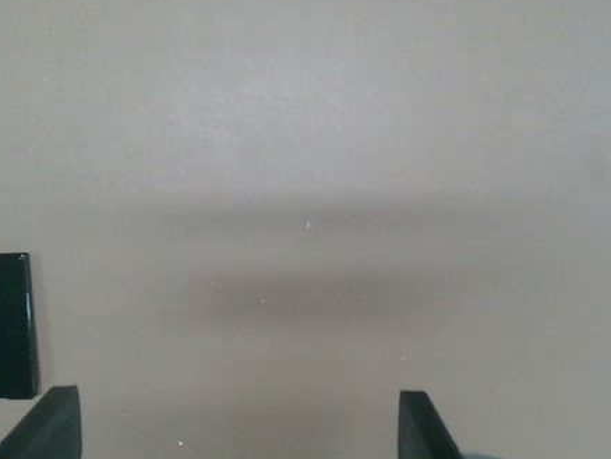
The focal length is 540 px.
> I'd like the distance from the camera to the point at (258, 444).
roughly 59.4 cm
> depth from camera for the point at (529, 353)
roughly 59.3 cm
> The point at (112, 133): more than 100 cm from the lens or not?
no
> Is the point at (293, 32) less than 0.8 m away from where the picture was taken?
yes
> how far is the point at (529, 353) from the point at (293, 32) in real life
roughly 41.9 cm
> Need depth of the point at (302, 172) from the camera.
roughly 55.6 cm
